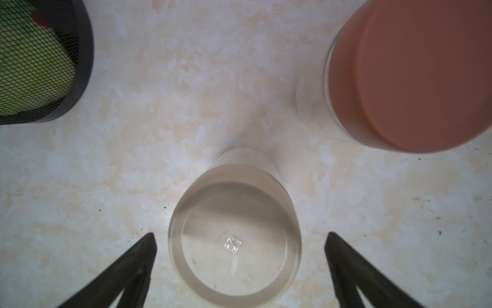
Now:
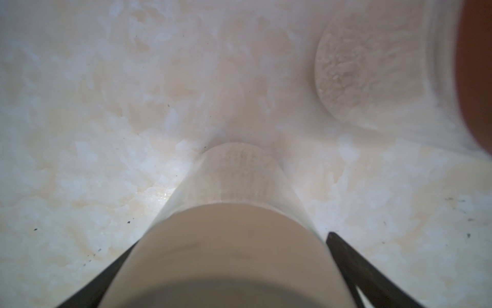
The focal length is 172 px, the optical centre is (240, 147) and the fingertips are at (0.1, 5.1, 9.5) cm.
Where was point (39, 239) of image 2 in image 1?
[101, 217]
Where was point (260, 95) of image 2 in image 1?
[261, 116]
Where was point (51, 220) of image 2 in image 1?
[112, 203]
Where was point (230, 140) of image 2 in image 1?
[239, 147]
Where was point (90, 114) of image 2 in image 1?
[148, 128]
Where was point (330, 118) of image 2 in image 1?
[311, 132]
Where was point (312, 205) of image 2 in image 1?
[302, 199]
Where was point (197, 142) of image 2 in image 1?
[217, 148]
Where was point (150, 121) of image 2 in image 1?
[187, 133]
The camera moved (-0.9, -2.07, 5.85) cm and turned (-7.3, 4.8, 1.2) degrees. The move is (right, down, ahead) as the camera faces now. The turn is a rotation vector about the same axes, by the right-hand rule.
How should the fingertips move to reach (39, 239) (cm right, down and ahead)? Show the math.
Match in image 1: (101, 217)
Lens distortion: small
With the camera's turn undone = (101, 217) rotated by (7.3, -4.8, -1.2) degrees = (84, 200)
Disparity in x = 84 - 39 = 45 px
Pixels from centre = 84 - 240 = -156 px
Depth = (focal length * move right - pixels from centre * move ahead) / disparity = (172 * (-0.9) - (-156) * 5.85) / 45 = (-154.8 - (-912.6)) / 45 = 757.8 / 45 = 16.8 cm
Right of the camera ≈ -19.7 cm
Down from the camera ≈ 8.4 cm
Offset = (right, down, depth) - fingertips = (-19.7, 8.4, 16.8) - (0.1, 5.1, 9.5) = (-19.8, 3.3, 7.3) cm
Between the fingers? no
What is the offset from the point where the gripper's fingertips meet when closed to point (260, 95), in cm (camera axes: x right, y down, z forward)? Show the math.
Match in image 1: (261, 116)
Lens distortion: small
With the camera's turn undone = (261, 116) rotated by (7.3, -4.8, -1.2) degrees = (246, 93)
Disparity in x = 246 - 260 = -14 px
Pixels from centre = 246 - 240 = 6 px
Depth = (focal length * move right - pixels from centre * move ahead) / disparity = (172 * (-0.9) - 6 * 5.85) / (-14) = (-154.8 - 35.1) / (-14) = -189.9 / (-14) = 13.6 cm
Right of the camera ≈ 1.6 cm
Down from the camera ≈ -3.9 cm
Offset = (right, down, depth) - fingertips = (1.6, -3.9, 13.6) - (0.1, 5.1, 9.5) = (1.5, -9.0, 4.1) cm
Between the fingers? no
